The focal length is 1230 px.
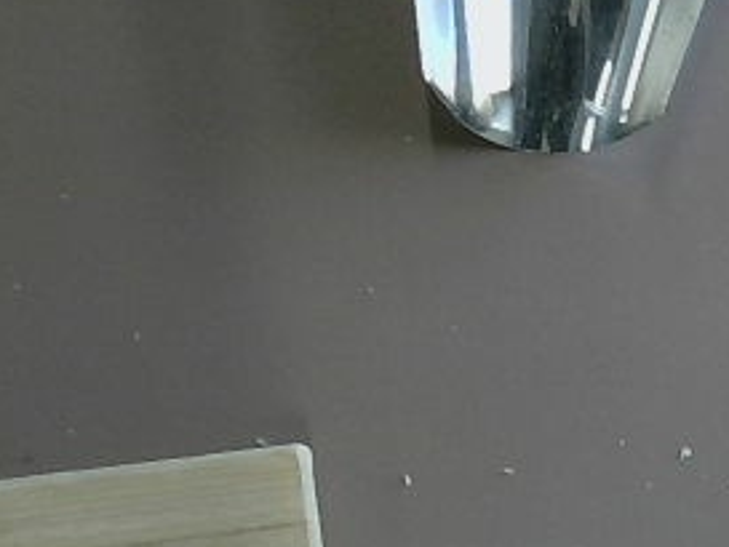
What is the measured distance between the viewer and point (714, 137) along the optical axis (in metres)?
0.351

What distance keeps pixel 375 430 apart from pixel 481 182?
0.078m

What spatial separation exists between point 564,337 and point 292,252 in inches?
3.23

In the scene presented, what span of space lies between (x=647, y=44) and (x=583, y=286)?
0.234 ft

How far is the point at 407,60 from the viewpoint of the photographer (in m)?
0.359

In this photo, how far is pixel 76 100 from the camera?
366mm

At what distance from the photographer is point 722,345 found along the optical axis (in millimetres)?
349

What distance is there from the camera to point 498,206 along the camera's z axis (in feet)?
1.165

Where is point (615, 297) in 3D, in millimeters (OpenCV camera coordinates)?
(72, 7, 352)

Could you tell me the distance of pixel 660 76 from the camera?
330 millimetres

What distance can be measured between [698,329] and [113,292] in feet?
0.551

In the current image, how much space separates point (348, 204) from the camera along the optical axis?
1.177 feet

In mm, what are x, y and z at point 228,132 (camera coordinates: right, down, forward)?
(-38, -40, 362)

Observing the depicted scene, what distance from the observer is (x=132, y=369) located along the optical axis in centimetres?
36.2

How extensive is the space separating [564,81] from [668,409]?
9.9 centimetres

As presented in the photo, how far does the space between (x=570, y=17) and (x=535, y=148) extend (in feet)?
0.123

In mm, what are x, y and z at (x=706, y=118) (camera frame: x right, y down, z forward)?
(99, -45, 351)

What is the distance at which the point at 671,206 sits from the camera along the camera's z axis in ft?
1.152
